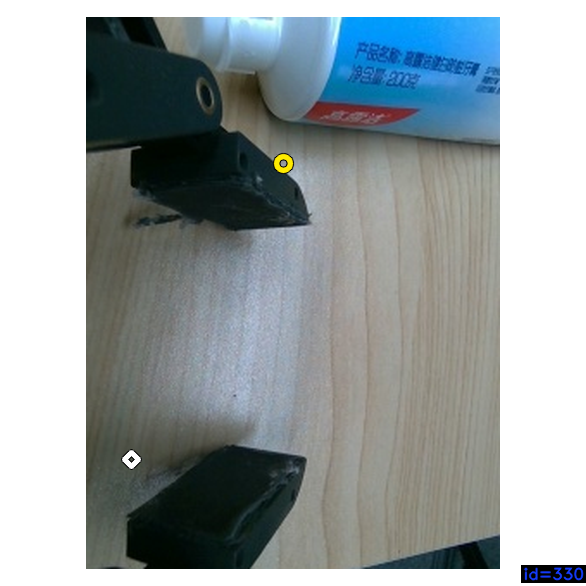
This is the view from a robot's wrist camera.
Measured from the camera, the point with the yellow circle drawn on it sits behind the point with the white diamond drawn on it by 2.2 cm.
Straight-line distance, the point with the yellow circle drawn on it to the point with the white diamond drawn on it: 9.5 cm.
